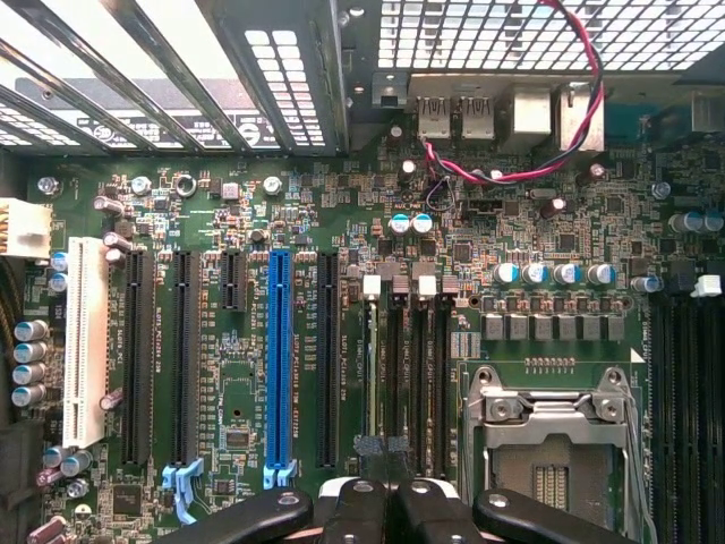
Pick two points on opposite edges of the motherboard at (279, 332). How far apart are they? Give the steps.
True span ≈ 28.3 cm
Edges: (47, 334), (696, 331)
Span in pixels = √((696 − 47)² + (334 − 331)²) = 649 px
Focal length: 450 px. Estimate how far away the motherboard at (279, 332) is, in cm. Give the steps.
Distance from the camera = focal length × true span ÷ span in pixels = 450 × 28.3 ÷ 649 = 19.6 cm
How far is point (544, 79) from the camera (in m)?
0.164
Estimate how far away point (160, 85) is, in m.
0.142
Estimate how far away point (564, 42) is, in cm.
14.2
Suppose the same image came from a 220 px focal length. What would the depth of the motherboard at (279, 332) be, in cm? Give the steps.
Distance from the camera = focal length × true span ÷ span in pixels = 220 × 28.3 ÷ 649 = 9.6 cm
